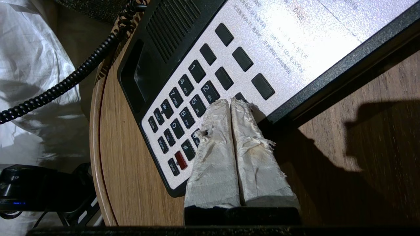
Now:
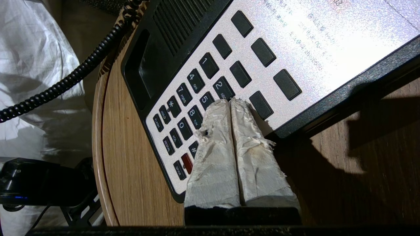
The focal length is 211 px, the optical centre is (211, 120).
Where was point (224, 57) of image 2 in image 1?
[210, 64]
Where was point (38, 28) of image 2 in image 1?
[35, 38]
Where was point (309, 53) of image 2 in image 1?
[280, 59]
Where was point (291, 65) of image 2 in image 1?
[266, 69]
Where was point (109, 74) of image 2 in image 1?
[105, 80]
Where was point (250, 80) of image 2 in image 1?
[232, 83]
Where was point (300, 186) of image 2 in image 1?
hidden
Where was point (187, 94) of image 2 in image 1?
[178, 97]
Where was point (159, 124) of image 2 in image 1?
[154, 125]
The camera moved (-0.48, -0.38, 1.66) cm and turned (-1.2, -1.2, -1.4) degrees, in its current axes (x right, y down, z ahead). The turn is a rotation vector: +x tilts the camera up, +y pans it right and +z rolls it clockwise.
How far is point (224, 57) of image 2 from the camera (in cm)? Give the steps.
Match in image 1: (210, 64)
Lens distortion: small
With the camera's turn undone = (210, 64) rotated by (1.2, 1.2, 1.4) degrees = (216, 59)
Shift in x = 216 - 224 = -8 px, too small to triangulate
Depth by eye ≈ 13.6 cm
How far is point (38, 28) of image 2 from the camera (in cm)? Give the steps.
Match in image 1: (35, 38)
Lens distortion: small
With the camera's turn undone = (35, 38) rotated by (1.2, 1.2, 1.4) degrees = (43, 30)
Shift in x = 43 - 38 = 5 px, too small to triangulate
Depth by eye ≈ 36.0 cm
